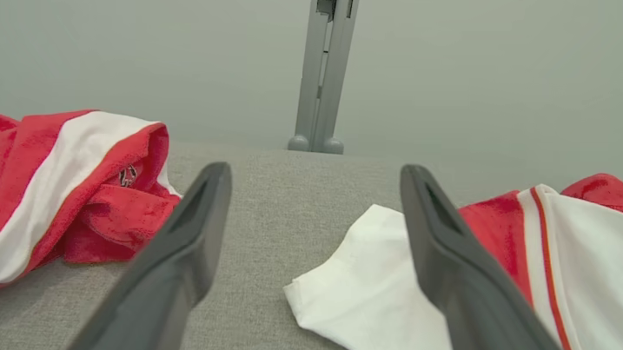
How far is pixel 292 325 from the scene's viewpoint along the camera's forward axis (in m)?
0.261

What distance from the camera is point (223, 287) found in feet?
0.912

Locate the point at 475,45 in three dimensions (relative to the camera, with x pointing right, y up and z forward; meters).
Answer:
(0.299, 0.236, 0.767)

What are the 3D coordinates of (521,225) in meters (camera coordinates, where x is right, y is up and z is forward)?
(0.126, -0.030, 0.259)

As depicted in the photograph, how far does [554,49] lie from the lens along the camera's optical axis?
0.786 metres

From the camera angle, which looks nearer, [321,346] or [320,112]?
[321,346]

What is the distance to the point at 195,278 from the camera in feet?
0.263

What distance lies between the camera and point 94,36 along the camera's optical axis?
0.686 metres

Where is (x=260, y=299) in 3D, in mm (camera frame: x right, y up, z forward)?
(-33, -79, 275)

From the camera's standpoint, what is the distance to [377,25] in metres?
0.731

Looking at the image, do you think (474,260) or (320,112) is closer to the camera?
(474,260)

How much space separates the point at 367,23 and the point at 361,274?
0.546 meters

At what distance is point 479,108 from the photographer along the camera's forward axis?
830mm

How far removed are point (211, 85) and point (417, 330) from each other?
0.600m

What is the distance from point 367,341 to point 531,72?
2.408ft

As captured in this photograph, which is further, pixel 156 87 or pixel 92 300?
pixel 156 87

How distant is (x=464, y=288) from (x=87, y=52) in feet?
2.547

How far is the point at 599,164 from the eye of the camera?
0.928m

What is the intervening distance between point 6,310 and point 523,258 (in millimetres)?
298

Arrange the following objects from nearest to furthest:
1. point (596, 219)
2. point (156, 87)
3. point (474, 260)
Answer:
point (474, 260) → point (596, 219) → point (156, 87)

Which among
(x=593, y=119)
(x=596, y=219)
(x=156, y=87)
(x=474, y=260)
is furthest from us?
(x=593, y=119)

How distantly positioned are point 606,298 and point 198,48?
669 mm

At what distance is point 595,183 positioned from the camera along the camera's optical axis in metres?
0.353
